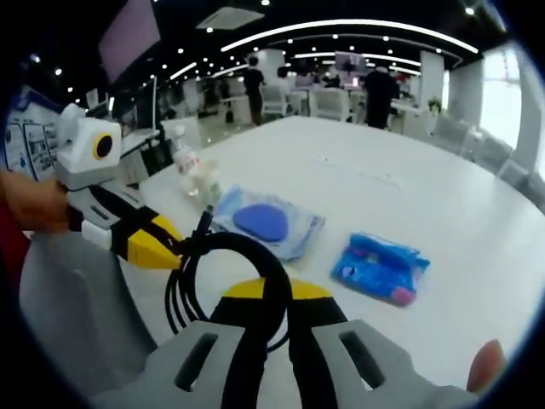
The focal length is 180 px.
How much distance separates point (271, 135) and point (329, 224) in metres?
0.589

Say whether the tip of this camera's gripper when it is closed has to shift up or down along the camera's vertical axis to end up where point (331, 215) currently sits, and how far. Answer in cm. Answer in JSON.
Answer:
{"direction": "up", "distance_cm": 2.9}

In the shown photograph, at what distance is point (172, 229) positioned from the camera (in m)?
0.154

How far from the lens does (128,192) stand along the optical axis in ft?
0.497

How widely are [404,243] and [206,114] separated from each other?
17.798ft

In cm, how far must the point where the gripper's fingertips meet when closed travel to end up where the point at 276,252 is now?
14.2

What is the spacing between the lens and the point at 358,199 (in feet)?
1.190

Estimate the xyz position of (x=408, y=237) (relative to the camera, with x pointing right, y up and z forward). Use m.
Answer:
(0.241, -0.066, 0.262)

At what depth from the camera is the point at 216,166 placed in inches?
14.58

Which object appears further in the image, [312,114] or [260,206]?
[312,114]

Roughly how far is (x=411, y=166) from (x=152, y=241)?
0.680m

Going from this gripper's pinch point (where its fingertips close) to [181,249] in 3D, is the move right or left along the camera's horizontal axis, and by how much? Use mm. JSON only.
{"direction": "left", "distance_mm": 95}

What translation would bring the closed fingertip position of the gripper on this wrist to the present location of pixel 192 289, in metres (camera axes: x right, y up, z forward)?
(-0.082, -0.019, 0.001)

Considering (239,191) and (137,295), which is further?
(239,191)

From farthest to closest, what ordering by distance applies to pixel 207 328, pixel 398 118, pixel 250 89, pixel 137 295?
pixel 250 89 > pixel 398 118 > pixel 137 295 > pixel 207 328

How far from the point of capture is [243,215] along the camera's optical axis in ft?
1.107

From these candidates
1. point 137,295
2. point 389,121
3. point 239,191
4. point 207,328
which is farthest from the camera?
point 389,121

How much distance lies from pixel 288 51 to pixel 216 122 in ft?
9.538

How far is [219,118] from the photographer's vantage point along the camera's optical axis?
176.67 inches

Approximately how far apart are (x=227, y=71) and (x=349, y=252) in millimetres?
5549

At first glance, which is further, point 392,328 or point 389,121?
point 389,121

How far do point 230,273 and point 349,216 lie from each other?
0.235 meters

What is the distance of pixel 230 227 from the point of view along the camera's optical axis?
319 mm

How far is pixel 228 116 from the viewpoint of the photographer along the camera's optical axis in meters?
4.466

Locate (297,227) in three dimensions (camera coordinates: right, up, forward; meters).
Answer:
(0.036, -0.044, 0.306)

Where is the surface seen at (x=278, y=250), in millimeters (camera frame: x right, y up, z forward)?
(4, -76, 269)

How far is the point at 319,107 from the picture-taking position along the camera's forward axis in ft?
7.648
